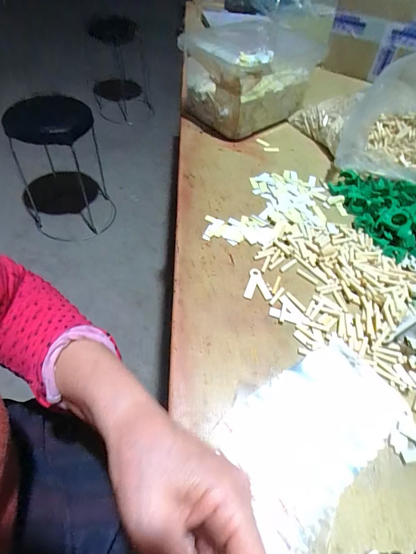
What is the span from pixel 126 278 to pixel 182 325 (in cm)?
105.8

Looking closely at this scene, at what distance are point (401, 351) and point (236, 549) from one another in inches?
10.51

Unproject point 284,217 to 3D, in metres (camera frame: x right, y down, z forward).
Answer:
(0.109, -0.085, 0.459)

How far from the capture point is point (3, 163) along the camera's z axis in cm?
118.9

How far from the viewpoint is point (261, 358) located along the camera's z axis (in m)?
0.327

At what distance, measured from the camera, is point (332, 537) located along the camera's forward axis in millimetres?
239

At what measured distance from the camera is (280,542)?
234 millimetres

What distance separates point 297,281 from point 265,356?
11.2 cm

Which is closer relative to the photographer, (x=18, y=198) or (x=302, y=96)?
(x=302, y=96)

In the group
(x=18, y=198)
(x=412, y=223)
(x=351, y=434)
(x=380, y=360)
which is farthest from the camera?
(x=18, y=198)

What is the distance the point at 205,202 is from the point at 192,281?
153 mm

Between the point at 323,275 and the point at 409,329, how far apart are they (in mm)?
108

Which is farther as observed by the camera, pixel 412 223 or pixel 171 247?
pixel 171 247

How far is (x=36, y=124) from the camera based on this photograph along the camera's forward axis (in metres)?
1.058

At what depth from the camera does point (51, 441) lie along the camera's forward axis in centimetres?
35.3

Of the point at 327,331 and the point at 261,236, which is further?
the point at 261,236

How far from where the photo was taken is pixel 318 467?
0.873 ft

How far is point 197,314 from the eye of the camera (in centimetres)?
34.8

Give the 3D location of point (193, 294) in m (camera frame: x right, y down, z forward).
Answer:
(-0.016, 0.020, 0.364)

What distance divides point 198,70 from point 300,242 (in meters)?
0.368

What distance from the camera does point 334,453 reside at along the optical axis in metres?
0.273

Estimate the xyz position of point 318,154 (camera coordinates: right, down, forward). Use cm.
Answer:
(19.5, -21.7, 57.3)

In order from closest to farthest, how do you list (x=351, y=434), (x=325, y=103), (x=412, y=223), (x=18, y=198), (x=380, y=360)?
(x=351, y=434) < (x=380, y=360) < (x=412, y=223) < (x=325, y=103) < (x=18, y=198)
